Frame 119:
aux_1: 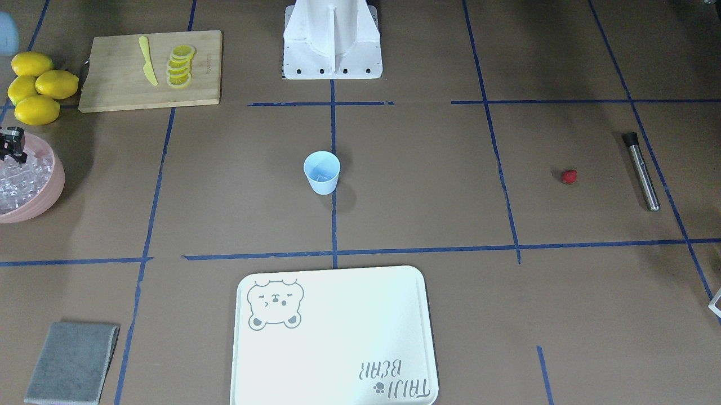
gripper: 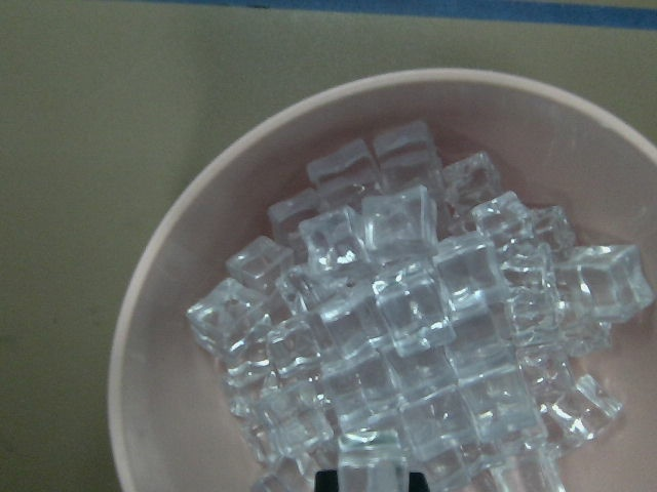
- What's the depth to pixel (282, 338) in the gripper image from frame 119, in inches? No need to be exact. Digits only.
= 8
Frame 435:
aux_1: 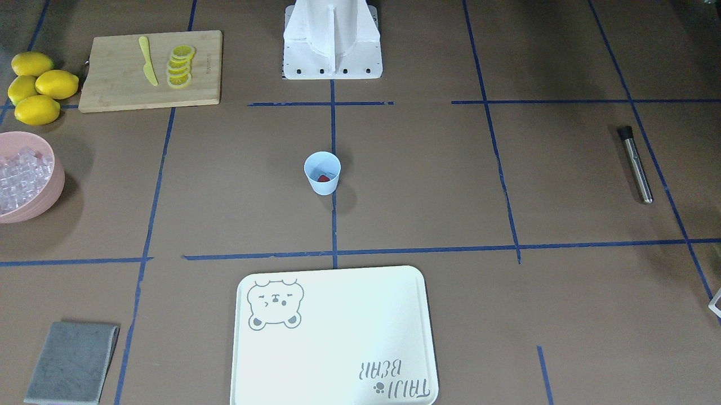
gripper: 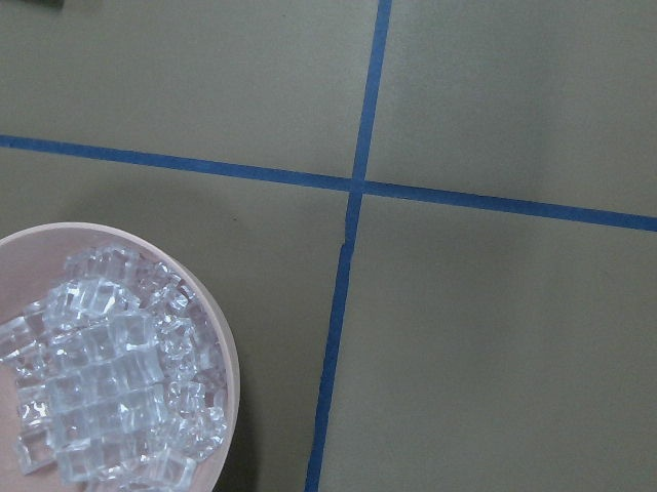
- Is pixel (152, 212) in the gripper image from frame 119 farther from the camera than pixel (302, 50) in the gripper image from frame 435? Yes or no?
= no
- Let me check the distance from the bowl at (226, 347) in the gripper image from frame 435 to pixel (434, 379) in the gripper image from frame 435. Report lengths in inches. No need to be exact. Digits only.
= 6
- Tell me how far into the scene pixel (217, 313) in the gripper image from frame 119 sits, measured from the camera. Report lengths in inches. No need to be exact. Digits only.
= 7
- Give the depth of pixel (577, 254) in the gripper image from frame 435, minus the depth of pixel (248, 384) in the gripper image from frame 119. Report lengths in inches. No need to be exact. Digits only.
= 6
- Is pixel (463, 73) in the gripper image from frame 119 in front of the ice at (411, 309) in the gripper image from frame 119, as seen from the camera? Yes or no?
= yes
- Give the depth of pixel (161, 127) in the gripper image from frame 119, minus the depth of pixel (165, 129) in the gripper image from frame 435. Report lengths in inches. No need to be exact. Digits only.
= -6
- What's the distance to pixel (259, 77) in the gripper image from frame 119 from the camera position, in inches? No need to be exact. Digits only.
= 9
